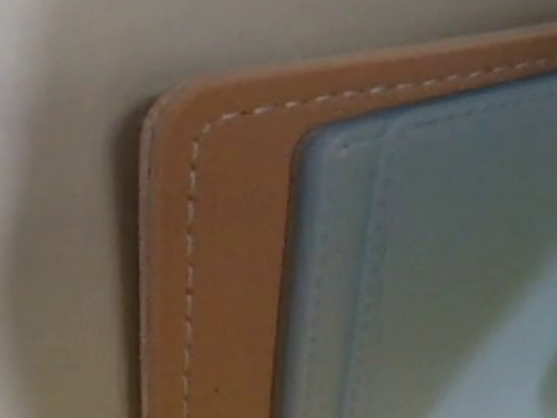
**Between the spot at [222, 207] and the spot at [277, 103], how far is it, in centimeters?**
Best guess: 1.0 centimeters.

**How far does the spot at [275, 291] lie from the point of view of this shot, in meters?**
It's 0.076 meters away.

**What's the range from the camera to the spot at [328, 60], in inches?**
Depth: 2.9 inches.

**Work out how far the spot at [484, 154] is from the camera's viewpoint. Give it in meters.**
0.086 meters or so.

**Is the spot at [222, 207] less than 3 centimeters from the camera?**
No

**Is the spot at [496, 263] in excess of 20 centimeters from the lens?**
No

